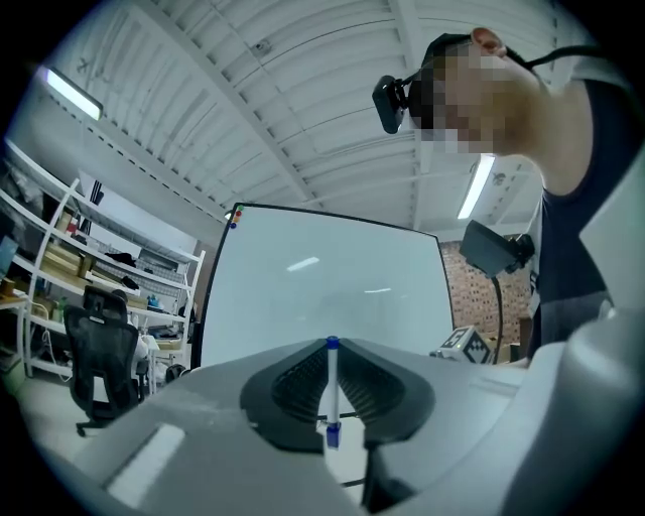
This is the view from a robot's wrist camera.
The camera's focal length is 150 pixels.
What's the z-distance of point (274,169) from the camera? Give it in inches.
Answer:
About 63.9 inches from the camera.
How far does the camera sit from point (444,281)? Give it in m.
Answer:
It's roughly 0.718 metres from the lens.
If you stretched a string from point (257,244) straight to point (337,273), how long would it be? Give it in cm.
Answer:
They're about 35.3 centimetres apart.
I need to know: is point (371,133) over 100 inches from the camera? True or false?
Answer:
False
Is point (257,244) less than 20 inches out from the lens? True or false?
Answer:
False
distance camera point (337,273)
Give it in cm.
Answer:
61.8 centimetres, roughly.
